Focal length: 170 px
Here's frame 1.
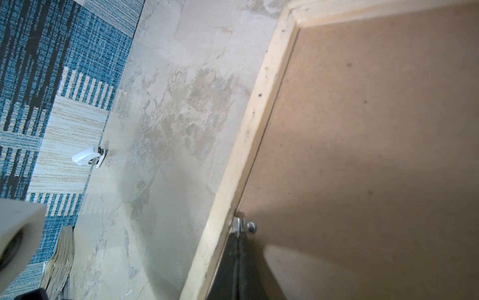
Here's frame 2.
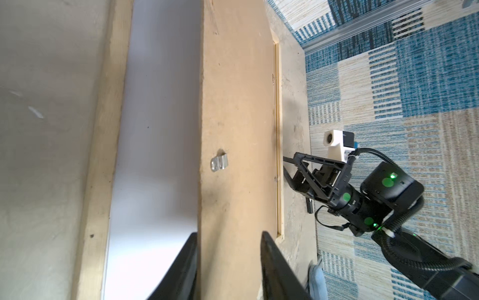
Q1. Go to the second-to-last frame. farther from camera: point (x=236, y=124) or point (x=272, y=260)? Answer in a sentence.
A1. Of point (x=236, y=124) and point (x=272, y=260), the one sitting further away is point (x=236, y=124).

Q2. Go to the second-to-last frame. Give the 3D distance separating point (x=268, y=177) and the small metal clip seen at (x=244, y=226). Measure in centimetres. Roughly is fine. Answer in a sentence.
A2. The direct distance between point (x=268, y=177) and the small metal clip seen at (x=244, y=226) works out to 3 centimeters.

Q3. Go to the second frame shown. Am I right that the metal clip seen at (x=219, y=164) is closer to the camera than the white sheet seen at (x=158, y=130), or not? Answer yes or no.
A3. Yes

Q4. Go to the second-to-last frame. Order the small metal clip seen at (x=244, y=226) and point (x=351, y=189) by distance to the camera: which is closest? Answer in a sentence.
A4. Of the two, the small metal clip seen at (x=244, y=226) and point (x=351, y=189), the one nearest the camera is point (x=351, y=189).

